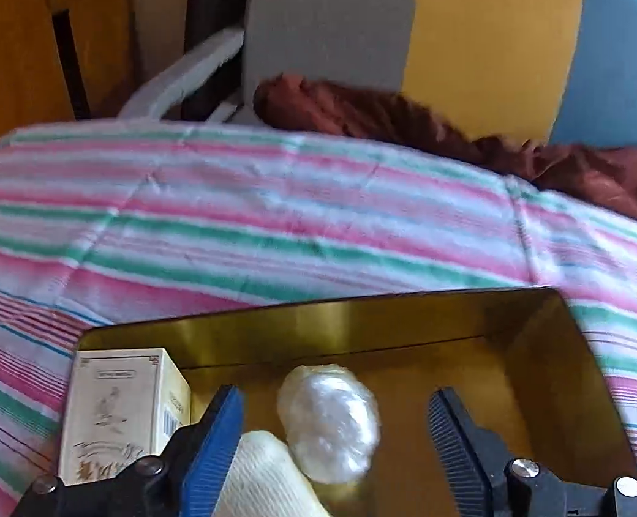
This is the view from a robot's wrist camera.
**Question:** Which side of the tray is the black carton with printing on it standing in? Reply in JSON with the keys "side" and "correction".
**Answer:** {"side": "left", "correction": "The carton with printing on it is white or cream, not black."}

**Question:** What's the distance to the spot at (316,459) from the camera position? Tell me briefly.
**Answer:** It's roughly 14.8 centimeters from the lens.

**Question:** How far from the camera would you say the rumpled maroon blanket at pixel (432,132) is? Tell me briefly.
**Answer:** Roughly 41.9 centimeters.

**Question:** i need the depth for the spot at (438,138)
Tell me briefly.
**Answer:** About 41.2 centimeters from the camera.

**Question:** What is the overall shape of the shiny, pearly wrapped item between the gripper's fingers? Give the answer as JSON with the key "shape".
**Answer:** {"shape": "roughly rounded, like a lumpy oval"}

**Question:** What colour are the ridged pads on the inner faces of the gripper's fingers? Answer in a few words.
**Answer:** Blue on the left finger, dark on the right

